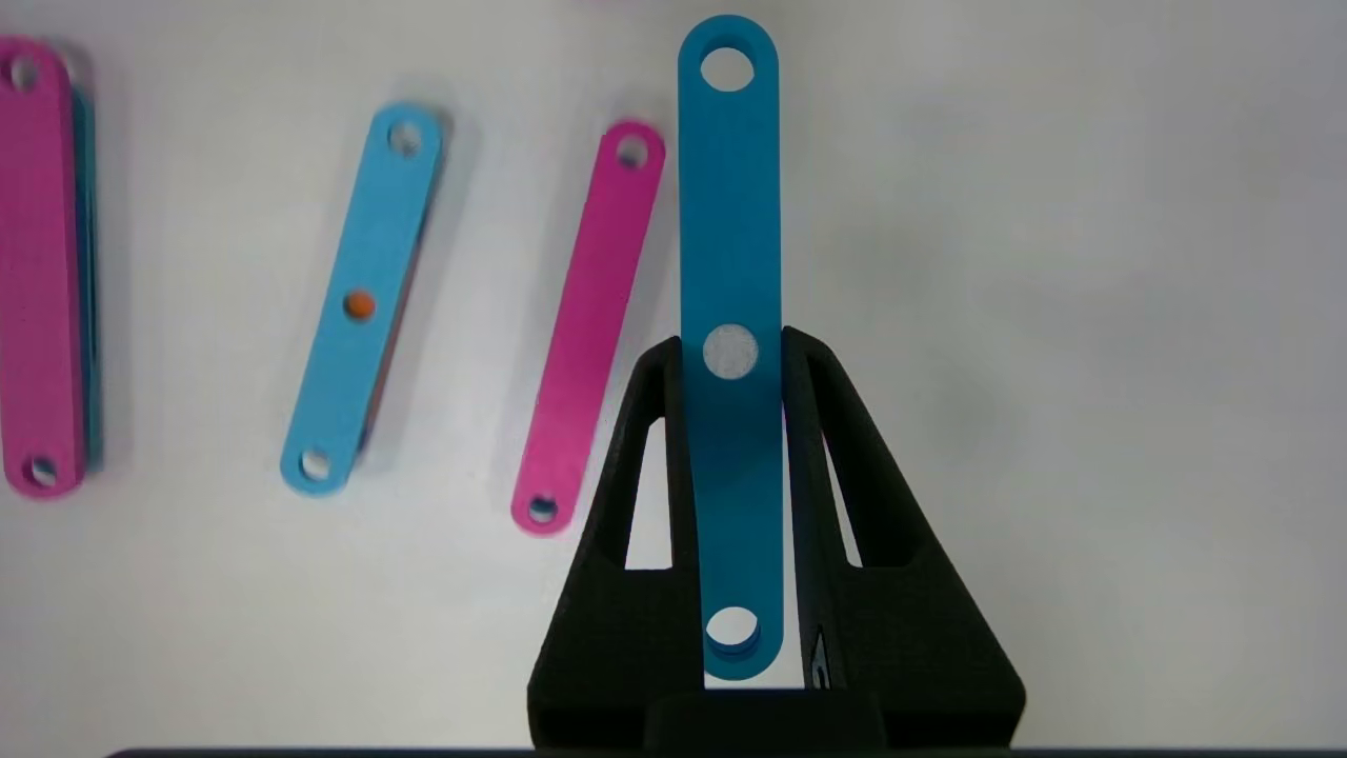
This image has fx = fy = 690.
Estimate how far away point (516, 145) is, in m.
0.21
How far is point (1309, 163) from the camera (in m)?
0.24
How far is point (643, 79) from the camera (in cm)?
21.0
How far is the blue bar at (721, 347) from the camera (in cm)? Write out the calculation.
Actual size ≈ 1.9 cm
Edges: (683, 348), (780, 346)
Size in pixels = √((780 - 683)² + (348 - 346)²) = 97 px
Distance = focal length × actual size / size in pixels = 690 × 1.9 / 97 = 13.5 cm
